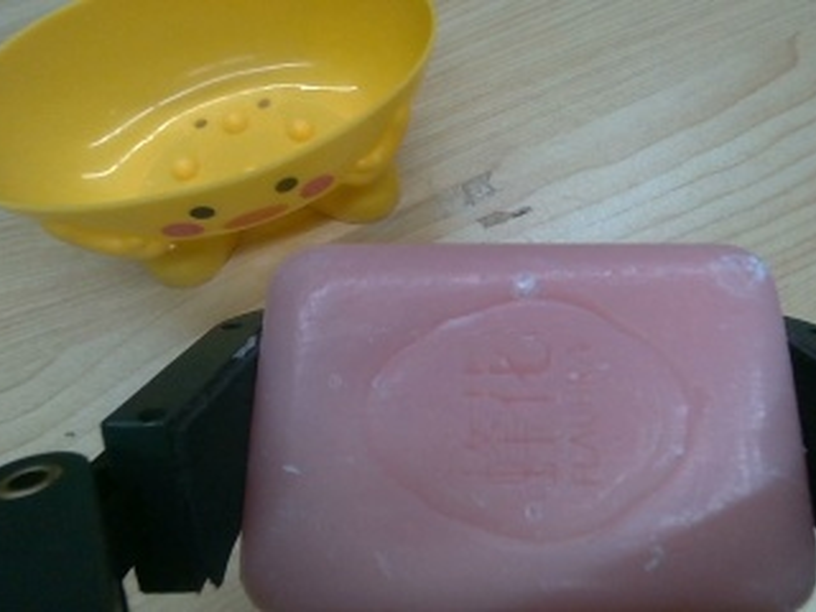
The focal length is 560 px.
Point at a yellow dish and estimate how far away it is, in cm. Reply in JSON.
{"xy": [164, 121], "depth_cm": 17.1}
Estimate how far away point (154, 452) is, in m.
0.061
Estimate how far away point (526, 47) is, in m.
0.218
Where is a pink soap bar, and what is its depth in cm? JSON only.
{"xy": [529, 452], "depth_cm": 7.0}
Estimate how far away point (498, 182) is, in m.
0.195
